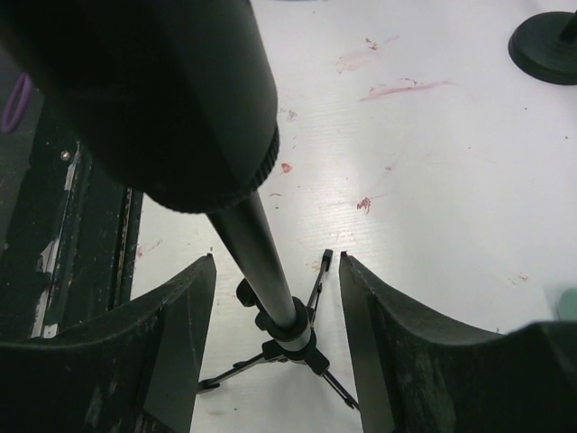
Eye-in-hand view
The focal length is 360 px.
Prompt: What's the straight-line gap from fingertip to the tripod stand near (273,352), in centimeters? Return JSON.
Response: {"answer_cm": 8.9}

